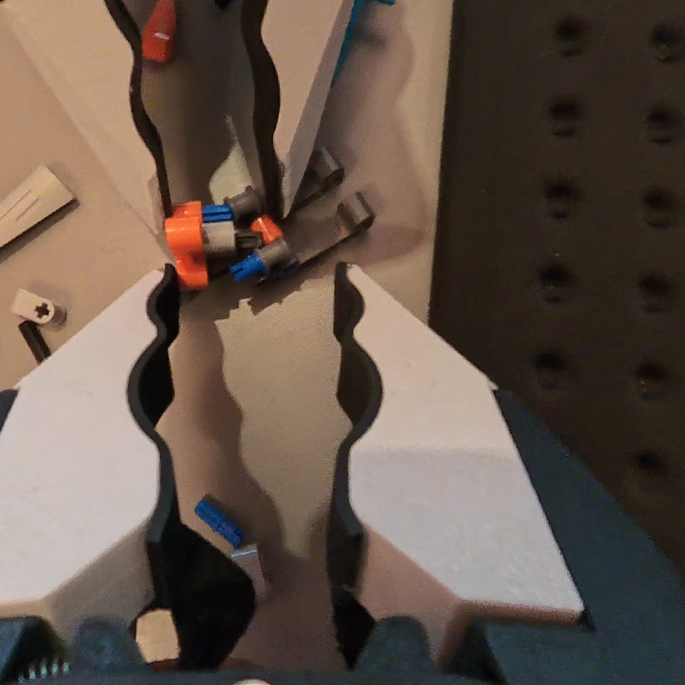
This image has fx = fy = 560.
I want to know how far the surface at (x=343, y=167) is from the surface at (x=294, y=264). ~3.3 cm
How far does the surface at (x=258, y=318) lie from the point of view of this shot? Approximately 16.7 cm.
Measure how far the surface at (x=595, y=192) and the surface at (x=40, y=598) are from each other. My estimate is 15.0 cm.
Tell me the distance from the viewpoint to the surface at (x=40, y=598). Maybe 5.8 cm.
